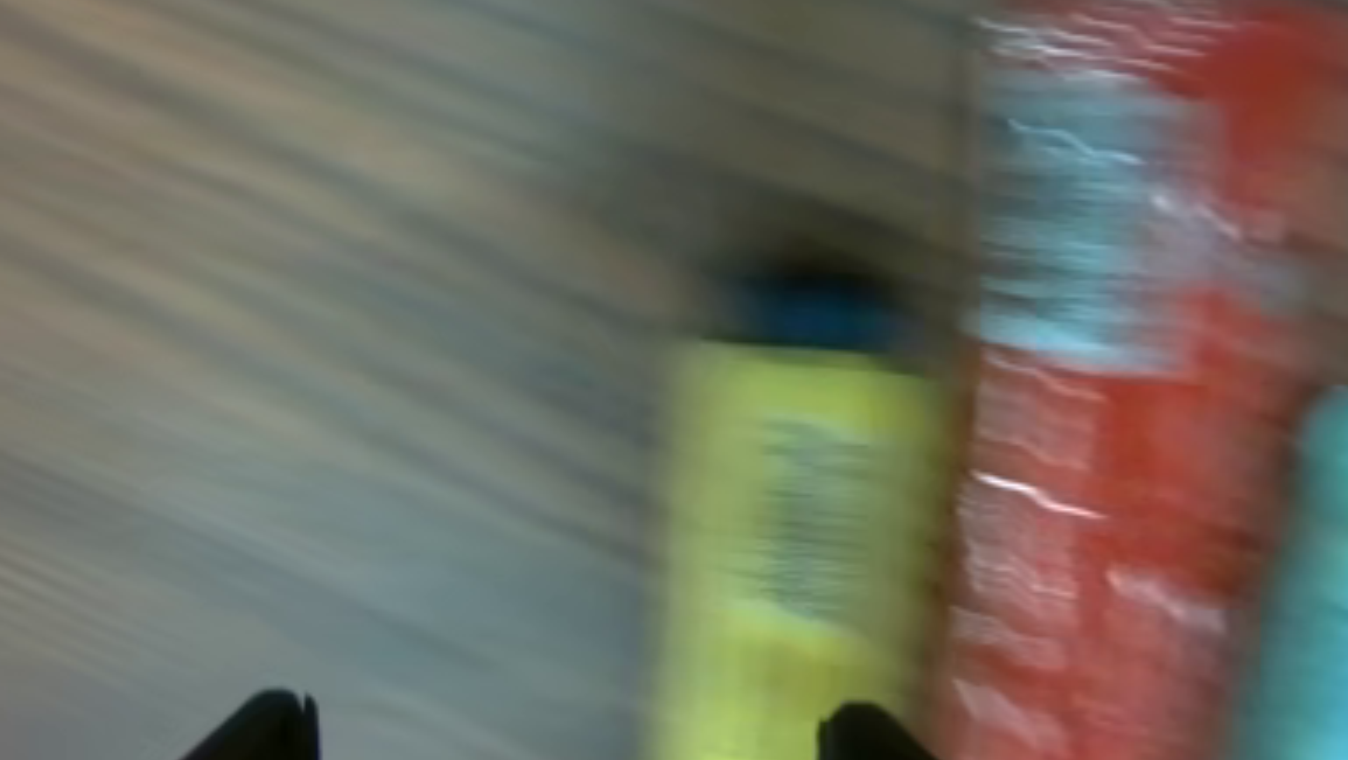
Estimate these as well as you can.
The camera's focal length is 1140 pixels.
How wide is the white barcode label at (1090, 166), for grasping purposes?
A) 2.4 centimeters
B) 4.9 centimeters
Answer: A
